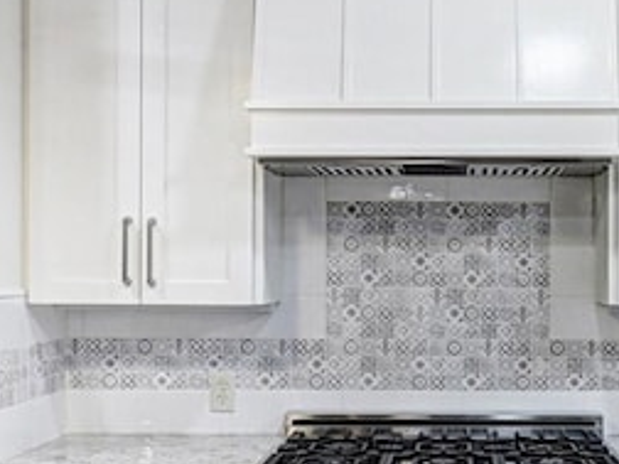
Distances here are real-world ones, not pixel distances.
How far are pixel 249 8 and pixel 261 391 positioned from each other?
1.11 metres

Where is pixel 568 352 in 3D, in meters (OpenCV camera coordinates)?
(0.78, 0.36, 2.91)

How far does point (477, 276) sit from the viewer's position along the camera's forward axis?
296 cm

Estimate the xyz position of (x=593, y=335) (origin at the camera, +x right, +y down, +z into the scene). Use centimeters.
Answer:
(85, 31, 290)

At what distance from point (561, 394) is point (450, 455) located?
0.54 metres

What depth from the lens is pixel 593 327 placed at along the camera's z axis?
2900 millimetres

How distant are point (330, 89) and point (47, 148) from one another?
79cm

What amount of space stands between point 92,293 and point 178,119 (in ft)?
1.74

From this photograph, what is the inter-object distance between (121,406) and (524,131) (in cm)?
147

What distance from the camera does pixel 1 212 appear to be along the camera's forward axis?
2.73m

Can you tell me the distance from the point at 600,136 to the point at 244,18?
1.02 meters

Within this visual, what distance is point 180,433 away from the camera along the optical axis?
3.06 m

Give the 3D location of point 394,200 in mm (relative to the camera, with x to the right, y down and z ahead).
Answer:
(258, -95, 2996)

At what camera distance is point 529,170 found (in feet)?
9.05

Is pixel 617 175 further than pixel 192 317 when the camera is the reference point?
No

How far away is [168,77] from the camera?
2840 mm

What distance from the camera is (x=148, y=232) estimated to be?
282cm

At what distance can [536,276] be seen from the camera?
293 cm

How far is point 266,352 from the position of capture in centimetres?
305
